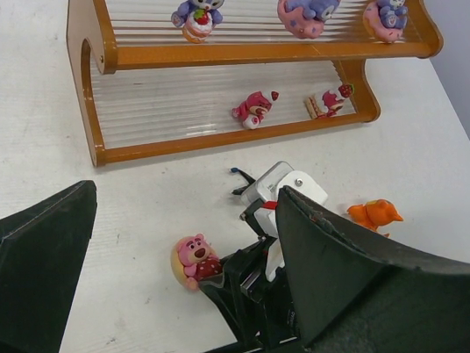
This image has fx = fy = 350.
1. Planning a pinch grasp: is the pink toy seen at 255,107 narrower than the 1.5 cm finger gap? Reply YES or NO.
NO
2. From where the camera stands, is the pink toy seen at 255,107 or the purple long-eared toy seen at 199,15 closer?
the purple long-eared toy
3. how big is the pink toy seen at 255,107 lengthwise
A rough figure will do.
6 cm
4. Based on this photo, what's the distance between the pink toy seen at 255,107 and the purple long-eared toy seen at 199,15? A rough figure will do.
20 cm
